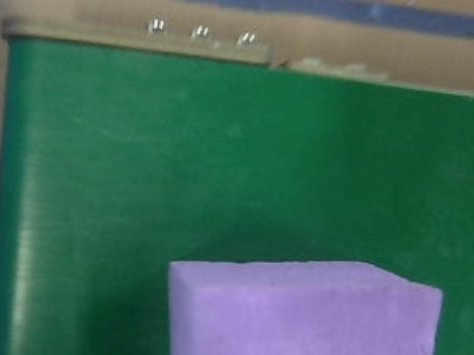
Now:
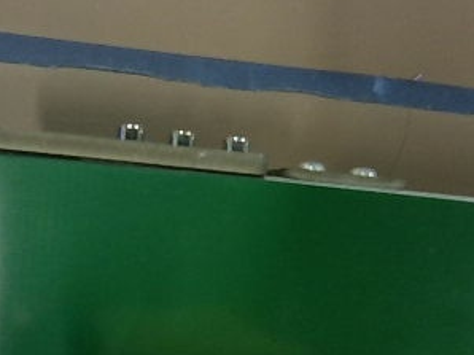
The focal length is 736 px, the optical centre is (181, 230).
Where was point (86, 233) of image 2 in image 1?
[120, 112]
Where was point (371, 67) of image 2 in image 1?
out of view
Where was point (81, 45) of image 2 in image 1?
out of view
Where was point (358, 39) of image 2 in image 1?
out of view
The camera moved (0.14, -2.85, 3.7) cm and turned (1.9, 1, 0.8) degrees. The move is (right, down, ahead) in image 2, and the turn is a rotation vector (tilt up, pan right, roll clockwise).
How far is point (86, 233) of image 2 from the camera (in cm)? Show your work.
In image 1: (120, 112)
Lens distortion: small
Corrected for the turn = (120, 112) rotated by (-1.9, -1, -0.8) degrees = (106, 138)
Disparity in y = 138 − 233 = -95 px
Pixels from centre = 138 − 230 = -92 px
Depth = (focal length × move down − pixels from centre × move ahead) ÷ disparity = (736 × (-2.85) − (-92) × 3.7) ÷ (-95) = (-2097.6 − (-340.4)) ÷ (-95) = -1757.2 ÷ (-95) = 18.5 cm
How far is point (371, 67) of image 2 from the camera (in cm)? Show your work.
In image 1: out of view, so can't triangulate
Depth by eye ≈ 26.5 cm
